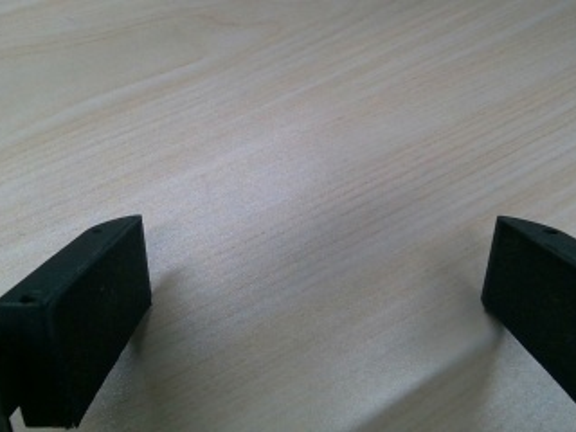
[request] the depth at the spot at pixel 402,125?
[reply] 16.5 cm
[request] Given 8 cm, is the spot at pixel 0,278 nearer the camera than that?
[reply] no
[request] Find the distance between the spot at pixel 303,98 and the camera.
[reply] 17.0 cm
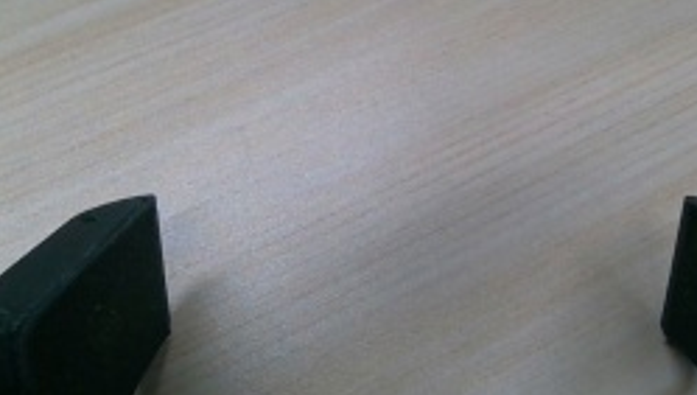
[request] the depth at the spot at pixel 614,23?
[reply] 17.1 cm
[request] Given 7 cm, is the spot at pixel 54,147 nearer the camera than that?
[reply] no
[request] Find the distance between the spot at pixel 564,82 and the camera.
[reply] 16.1 cm
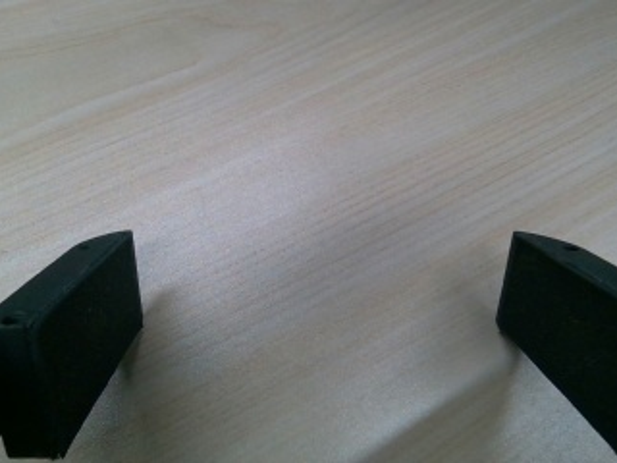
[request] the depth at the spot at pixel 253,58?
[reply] 18.1 cm
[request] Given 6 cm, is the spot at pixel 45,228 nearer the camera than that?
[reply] no
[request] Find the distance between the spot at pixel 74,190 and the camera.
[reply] 14.6 cm
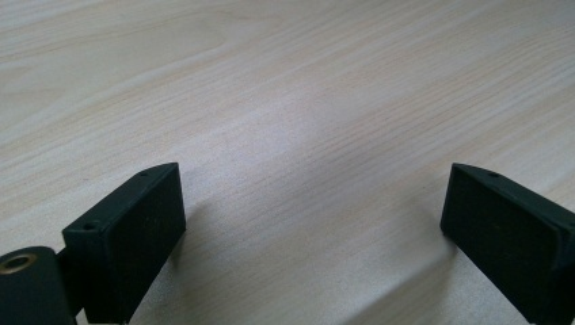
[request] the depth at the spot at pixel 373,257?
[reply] 12.3 cm
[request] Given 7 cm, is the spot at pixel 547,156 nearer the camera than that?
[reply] no
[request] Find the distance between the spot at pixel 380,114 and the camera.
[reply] 15.7 cm
